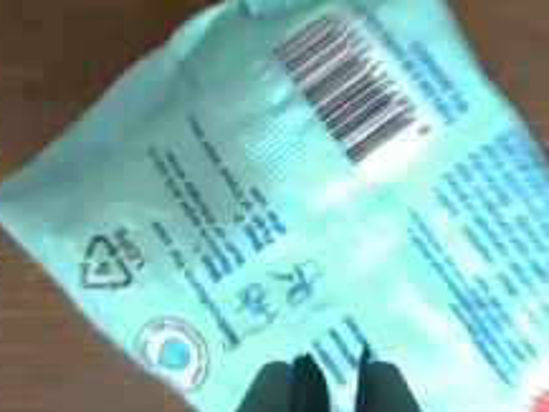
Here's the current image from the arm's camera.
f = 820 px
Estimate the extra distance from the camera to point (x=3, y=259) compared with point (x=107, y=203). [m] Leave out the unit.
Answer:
0.037
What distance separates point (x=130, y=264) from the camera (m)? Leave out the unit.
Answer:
0.129
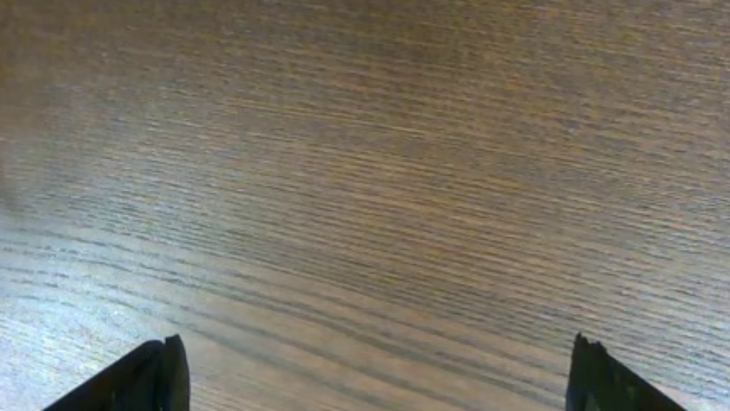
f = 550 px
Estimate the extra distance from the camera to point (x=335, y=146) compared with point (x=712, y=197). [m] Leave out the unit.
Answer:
0.027
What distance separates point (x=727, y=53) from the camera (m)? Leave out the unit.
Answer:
0.133
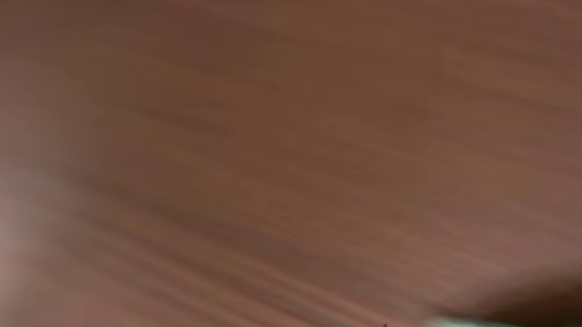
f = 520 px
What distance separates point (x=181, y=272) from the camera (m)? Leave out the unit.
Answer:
0.246
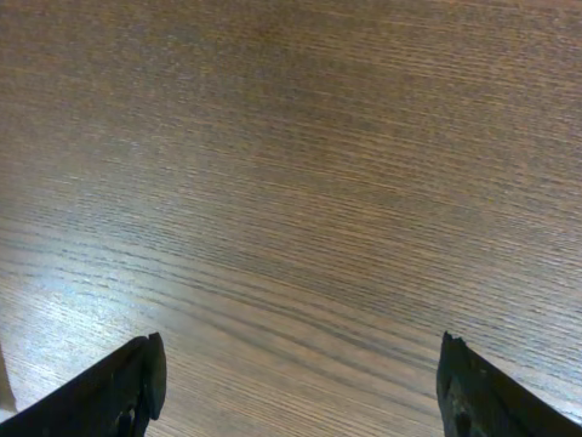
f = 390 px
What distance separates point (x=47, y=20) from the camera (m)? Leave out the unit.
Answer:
0.194
